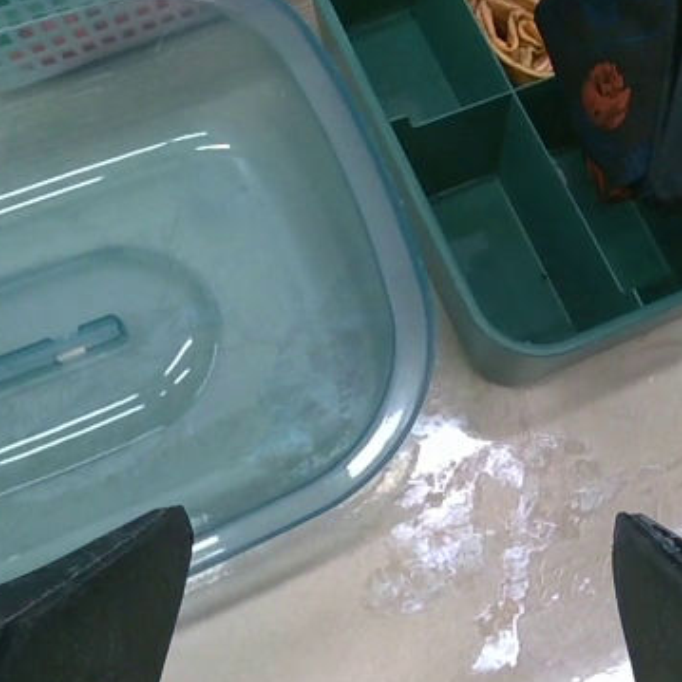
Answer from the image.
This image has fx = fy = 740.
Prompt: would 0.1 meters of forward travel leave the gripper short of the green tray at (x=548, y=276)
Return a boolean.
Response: true

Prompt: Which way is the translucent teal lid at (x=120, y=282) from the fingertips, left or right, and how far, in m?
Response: 0.146 to the left

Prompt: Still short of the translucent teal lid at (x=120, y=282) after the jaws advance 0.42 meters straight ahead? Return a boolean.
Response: false

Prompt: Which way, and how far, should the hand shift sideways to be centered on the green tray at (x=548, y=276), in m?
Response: 0.063 to the right

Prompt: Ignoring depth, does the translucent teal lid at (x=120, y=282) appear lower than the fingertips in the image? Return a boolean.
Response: false

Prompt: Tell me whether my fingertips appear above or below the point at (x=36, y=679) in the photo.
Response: above

